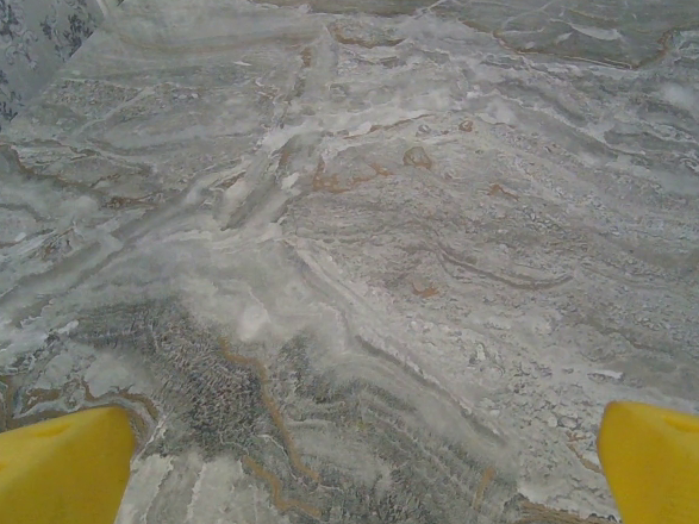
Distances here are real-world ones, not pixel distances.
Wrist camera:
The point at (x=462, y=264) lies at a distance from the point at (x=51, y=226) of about 186 mm.
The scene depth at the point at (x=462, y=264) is 184 mm.
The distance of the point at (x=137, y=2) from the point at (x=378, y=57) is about 206 mm.
